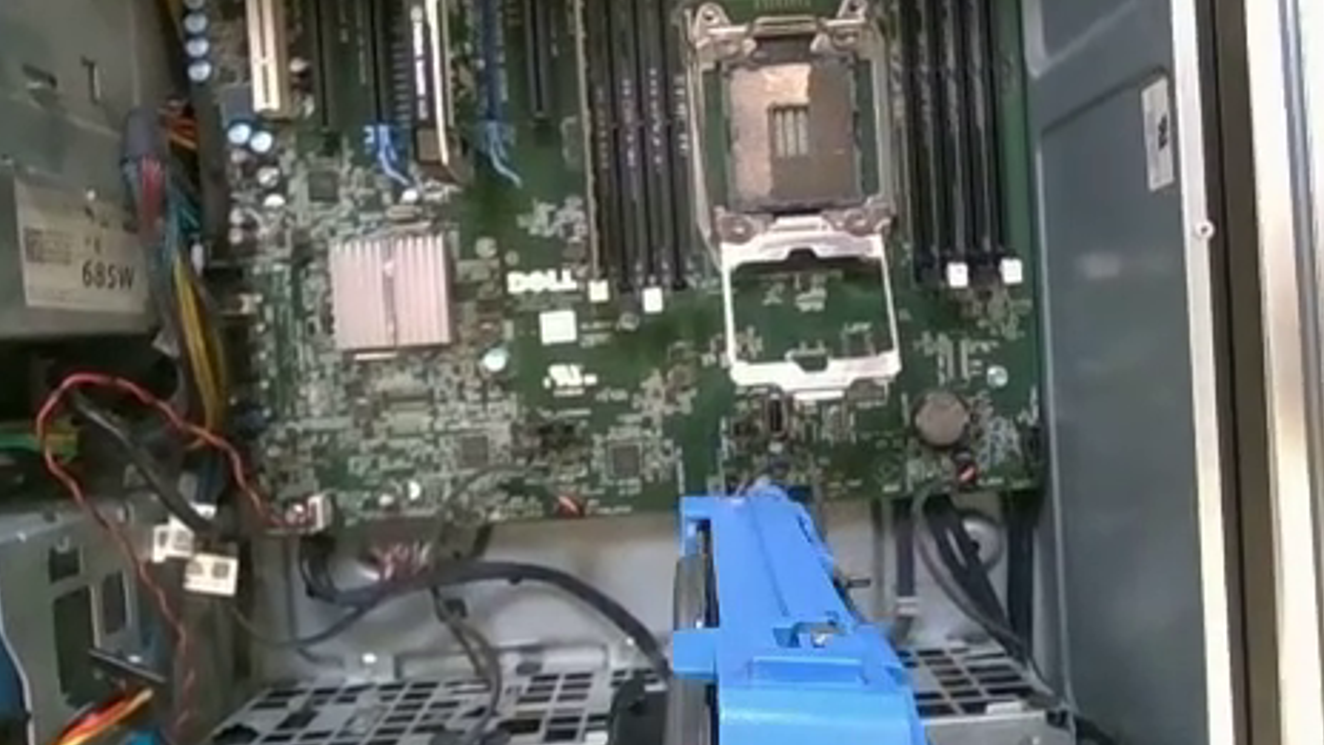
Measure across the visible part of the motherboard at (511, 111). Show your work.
True size ≈ 31.6 cm
Opposite edges: (206, 128), (1018, 83)
Size in pixels = √((1018 - 206)² + (128 - 83)²) = 813 px
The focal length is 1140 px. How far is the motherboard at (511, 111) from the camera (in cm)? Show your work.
Depth = focal length · true size / size in pixels = 1140 · 31.6 / 813 = 44.3 cm
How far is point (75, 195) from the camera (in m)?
0.366
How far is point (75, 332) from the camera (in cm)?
36.4
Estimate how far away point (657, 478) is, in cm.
44.8
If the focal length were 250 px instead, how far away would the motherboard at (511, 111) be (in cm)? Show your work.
Depth = focal length · true size / size in pixels = 250 · 31.6 / 813 = 9.7 cm
